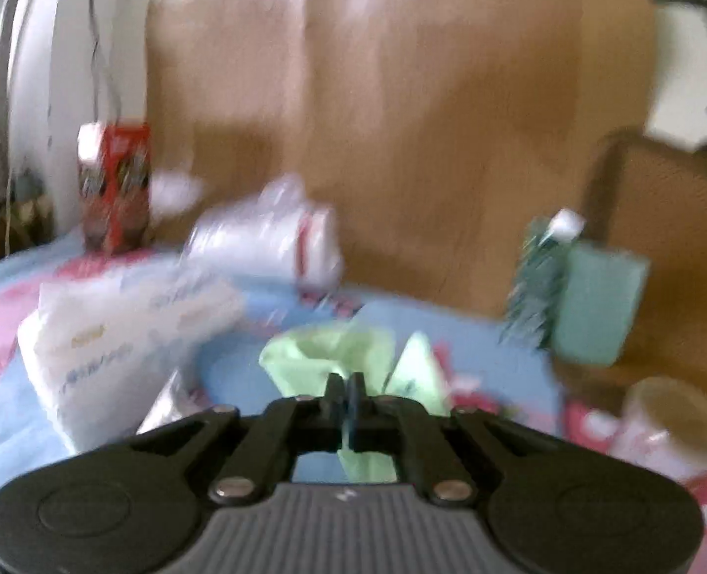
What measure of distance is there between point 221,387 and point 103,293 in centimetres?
9.6

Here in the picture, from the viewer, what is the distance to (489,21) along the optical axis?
29.0 centimetres

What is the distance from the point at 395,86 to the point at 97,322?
37.0 centimetres

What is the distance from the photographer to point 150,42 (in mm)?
482

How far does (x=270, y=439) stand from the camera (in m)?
0.072

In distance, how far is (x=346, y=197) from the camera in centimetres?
44.7

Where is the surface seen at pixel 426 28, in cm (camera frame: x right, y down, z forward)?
(8.2, -28.2, 32.4)

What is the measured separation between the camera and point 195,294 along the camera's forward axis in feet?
0.763

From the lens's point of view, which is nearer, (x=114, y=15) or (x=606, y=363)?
(x=606, y=363)

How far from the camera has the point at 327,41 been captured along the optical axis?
37.8 cm

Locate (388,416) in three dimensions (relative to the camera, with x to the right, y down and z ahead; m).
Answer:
(0.009, 0.033, 0.088)

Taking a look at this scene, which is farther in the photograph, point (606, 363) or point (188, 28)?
point (188, 28)

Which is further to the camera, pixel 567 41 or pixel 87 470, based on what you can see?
pixel 567 41

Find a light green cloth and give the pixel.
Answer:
(323,357)

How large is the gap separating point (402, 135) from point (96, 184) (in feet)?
1.345

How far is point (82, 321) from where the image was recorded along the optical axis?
0.569ft

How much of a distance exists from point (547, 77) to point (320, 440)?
385 mm

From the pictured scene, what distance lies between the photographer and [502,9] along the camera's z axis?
0.910 feet
